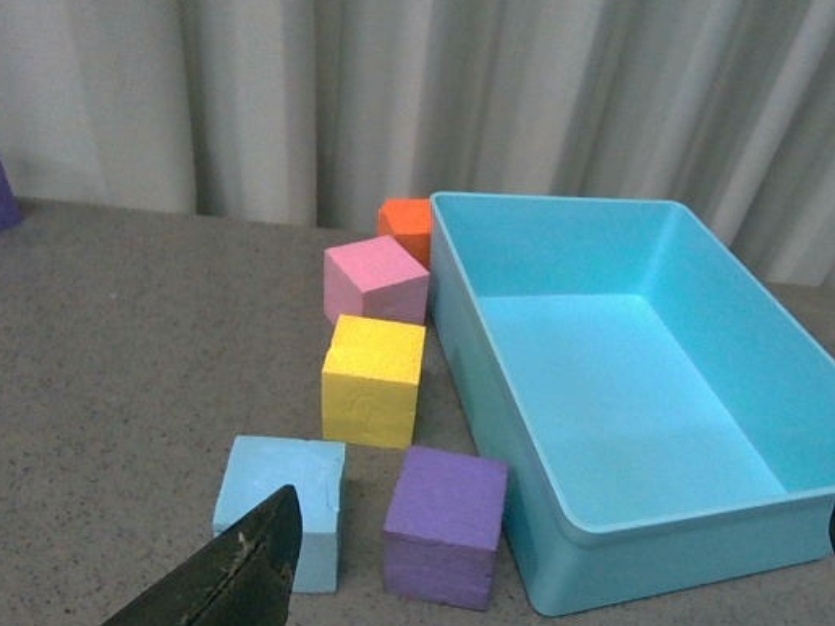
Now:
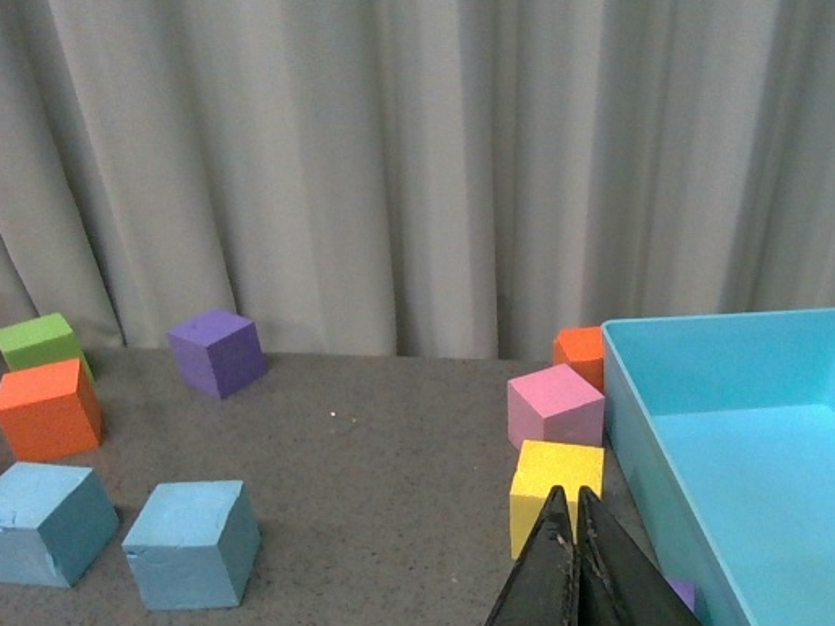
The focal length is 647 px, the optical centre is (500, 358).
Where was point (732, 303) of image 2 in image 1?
[563, 191]
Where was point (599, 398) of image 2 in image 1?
[424, 274]
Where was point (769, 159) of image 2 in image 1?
[614, 37]
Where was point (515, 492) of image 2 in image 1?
[328, 370]
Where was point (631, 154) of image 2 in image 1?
[474, 9]
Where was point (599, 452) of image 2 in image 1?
[420, 330]
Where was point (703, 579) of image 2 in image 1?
[516, 458]
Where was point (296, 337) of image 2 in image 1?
[65, 182]
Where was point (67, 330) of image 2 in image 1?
out of view
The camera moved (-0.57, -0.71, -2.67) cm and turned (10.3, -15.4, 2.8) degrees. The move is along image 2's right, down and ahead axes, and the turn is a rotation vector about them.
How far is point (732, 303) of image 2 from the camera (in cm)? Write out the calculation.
In image 1: (563, 191)
Lens distortion: small
Without the rotation = (563, 191) rotated by (-10.3, 15.4, -2.8) degrees = (737, 298)
Parallax in x = 737 - 732 = 5 px, too small to triangulate
Depth by eye ≈ 67.8 cm
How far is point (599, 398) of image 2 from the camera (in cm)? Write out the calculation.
In image 1: (424, 274)
Lens distortion: small
Without the rotation = (424, 274) rotated by (-10.3, 15.4, -2.8) degrees = (598, 391)
Parallax in y = 391 - 398 = -7 px, too small to triangulate
Depth by eye ≈ 51.1 cm
